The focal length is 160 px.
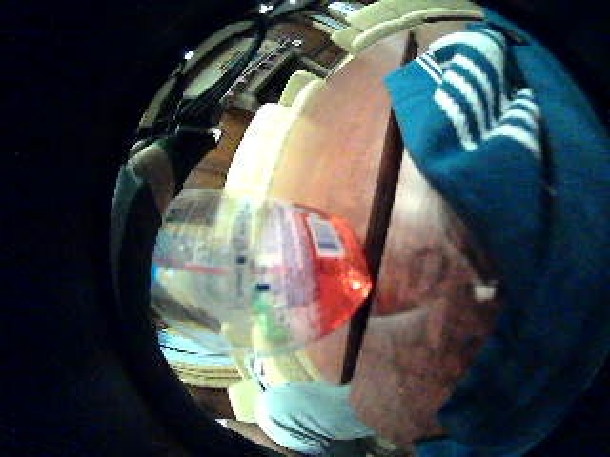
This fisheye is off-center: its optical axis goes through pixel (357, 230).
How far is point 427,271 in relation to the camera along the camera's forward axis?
8.2 cm

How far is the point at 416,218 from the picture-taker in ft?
0.306

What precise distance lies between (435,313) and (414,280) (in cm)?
2.4

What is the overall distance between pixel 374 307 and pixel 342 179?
11.9cm

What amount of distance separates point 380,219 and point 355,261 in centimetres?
4.0

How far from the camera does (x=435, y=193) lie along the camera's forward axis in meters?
0.084

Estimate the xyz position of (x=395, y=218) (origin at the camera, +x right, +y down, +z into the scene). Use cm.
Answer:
(2.6, -0.8, 10.5)

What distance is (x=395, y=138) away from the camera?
12.0cm

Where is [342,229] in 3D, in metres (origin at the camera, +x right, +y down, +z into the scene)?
(-0.011, -0.001, 0.107)

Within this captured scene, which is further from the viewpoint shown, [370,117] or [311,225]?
[370,117]

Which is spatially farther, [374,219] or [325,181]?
[325,181]

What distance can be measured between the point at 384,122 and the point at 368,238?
0.345 feet

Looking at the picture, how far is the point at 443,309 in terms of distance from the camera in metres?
0.070

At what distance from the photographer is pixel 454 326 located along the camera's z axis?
62mm

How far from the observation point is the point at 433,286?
0.077m

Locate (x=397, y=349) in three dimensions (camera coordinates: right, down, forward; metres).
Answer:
(0.027, 0.082, 0.084)

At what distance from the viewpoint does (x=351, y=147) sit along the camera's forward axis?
5.85 inches

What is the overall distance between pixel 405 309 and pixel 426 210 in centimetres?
6.3

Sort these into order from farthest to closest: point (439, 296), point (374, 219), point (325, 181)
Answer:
1. point (325, 181)
2. point (374, 219)
3. point (439, 296)

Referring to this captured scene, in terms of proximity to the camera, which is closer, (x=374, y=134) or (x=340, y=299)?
(x=340, y=299)

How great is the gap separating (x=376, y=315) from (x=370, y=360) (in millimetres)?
45

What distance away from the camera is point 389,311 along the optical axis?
0.312 ft

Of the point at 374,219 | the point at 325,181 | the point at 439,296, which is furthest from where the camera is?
the point at 325,181
